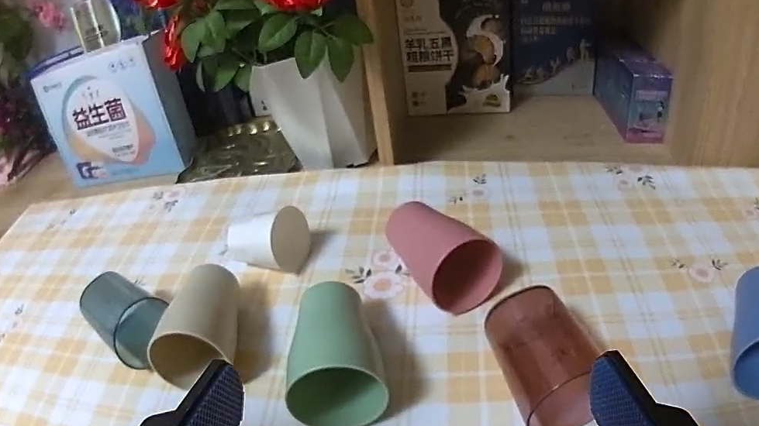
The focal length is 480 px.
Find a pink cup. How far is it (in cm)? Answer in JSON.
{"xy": [429, 248], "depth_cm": 38.9}
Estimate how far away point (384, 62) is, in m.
0.539
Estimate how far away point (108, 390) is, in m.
0.365
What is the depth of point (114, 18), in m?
0.659
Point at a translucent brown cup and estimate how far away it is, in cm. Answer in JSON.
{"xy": [542, 349], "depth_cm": 29.7}
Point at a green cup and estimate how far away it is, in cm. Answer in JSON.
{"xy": [326, 391], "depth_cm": 35.0}
